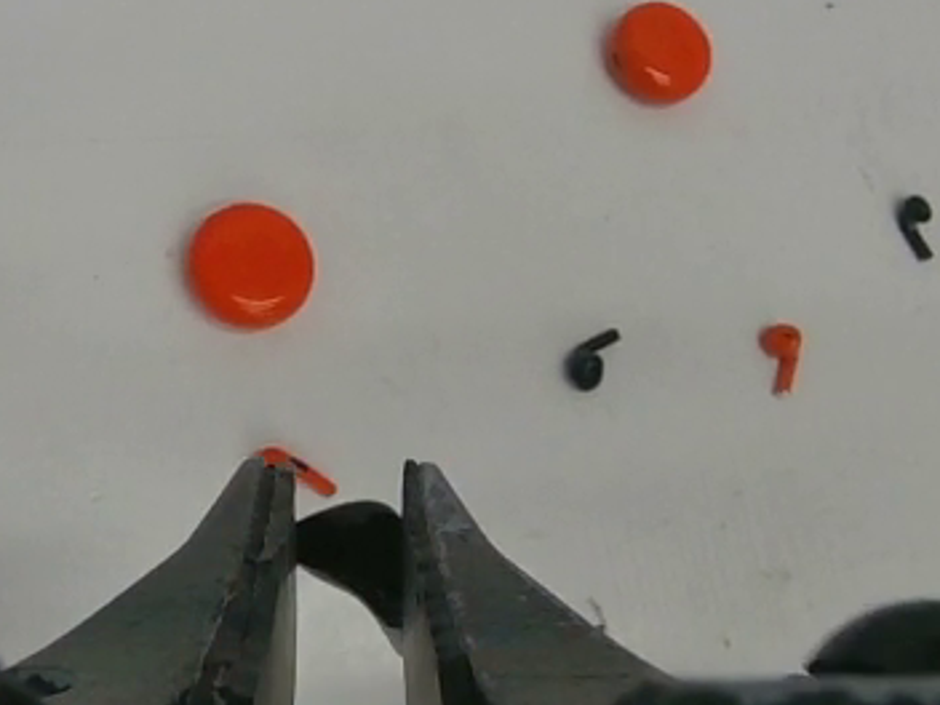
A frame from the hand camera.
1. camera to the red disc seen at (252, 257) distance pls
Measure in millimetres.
396 millimetres
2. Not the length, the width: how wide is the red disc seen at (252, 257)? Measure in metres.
0.048 metres
